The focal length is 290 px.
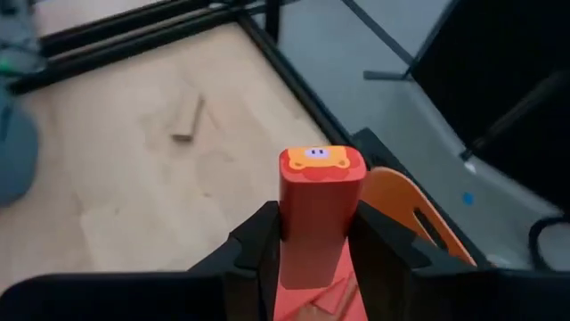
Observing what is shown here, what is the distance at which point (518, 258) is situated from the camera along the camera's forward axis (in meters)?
1.15

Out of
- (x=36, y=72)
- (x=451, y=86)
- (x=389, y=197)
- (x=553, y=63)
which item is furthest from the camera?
(x=451, y=86)

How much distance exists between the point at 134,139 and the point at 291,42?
4.798 feet

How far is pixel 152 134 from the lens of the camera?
372mm

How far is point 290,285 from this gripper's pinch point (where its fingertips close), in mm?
36

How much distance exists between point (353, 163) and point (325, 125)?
30.1 cm

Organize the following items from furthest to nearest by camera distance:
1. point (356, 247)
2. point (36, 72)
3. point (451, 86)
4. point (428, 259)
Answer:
point (451, 86)
point (36, 72)
point (356, 247)
point (428, 259)

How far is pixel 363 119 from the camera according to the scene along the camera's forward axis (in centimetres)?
142.6

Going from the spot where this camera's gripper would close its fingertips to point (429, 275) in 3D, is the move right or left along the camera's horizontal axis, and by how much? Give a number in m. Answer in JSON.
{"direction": "right", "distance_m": 0.017}

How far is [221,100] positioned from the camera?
40.4 centimetres

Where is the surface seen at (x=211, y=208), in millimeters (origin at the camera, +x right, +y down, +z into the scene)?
(-86, 54, 332)

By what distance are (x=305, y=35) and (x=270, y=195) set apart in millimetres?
1560

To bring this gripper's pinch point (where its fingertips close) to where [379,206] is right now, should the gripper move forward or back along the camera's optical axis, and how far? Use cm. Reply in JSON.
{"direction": "forward", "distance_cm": 20.1}

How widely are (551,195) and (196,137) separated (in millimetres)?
1473

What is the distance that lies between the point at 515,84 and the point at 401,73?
59.9cm

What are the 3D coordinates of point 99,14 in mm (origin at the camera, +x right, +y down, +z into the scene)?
(-299, -235, 456)

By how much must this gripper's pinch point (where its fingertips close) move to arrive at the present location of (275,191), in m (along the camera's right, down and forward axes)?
(-0.023, 0.017, 0.236)

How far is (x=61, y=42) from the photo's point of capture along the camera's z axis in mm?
406

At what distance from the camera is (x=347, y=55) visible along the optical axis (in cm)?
162.2

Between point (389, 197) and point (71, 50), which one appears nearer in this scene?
point (389, 197)

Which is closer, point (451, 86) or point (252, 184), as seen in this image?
point (252, 184)

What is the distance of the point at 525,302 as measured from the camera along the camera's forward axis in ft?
0.11

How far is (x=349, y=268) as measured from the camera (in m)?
0.28

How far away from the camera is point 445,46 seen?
1.29 meters

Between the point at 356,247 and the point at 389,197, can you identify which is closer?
the point at 356,247

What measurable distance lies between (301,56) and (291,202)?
64.18 inches

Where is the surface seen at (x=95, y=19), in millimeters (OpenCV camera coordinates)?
(-300, -224, 448)
